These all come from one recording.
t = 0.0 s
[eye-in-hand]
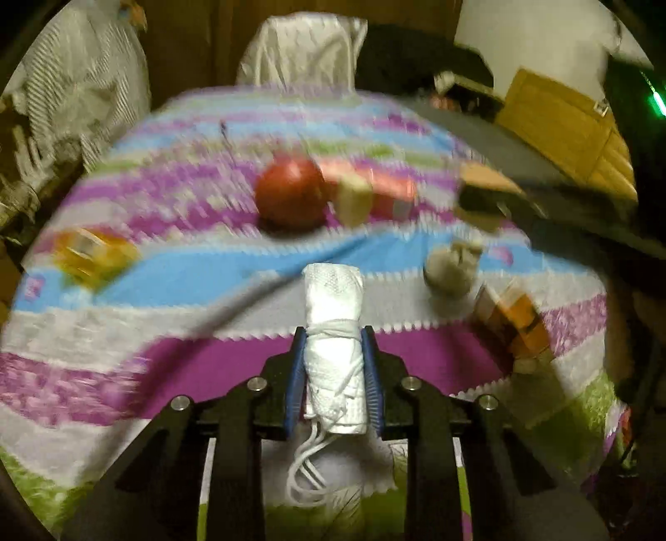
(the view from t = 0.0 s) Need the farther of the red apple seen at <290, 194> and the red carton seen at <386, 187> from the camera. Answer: red carton
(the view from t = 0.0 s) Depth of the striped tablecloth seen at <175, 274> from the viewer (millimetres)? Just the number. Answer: 189
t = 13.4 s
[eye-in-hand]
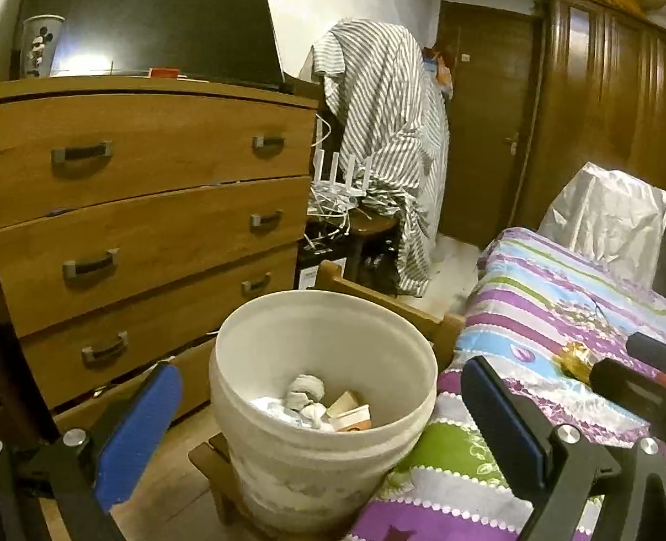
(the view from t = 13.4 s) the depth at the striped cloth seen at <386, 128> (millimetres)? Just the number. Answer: 1383
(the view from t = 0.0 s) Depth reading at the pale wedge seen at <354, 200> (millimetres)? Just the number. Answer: 258
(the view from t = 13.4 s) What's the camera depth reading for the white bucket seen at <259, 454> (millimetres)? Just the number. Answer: 266
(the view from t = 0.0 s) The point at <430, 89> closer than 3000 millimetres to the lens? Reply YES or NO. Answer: YES
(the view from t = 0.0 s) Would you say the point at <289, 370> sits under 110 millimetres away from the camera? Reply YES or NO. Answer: YES
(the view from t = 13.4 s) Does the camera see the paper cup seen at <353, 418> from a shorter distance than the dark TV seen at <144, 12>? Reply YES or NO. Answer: YES
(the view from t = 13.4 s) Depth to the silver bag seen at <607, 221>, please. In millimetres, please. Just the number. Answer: 1301
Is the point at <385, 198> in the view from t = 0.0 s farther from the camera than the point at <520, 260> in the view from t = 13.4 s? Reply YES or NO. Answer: NO
